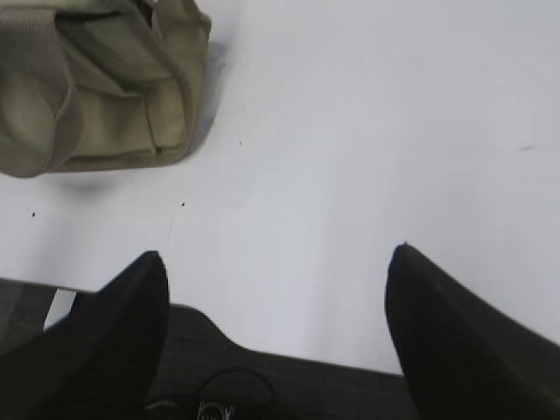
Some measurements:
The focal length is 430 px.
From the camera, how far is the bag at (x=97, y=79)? About 329 mm.
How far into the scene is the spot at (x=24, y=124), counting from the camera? About 376 mm.
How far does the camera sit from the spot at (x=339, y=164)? About 375 mm.
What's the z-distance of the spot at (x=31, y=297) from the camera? About 1169 mm.
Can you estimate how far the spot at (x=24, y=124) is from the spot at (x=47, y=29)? About 147 mm.
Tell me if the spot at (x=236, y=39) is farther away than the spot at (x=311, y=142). Yes.
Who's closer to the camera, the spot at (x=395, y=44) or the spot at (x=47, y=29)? The spot at (x=47, y=29).
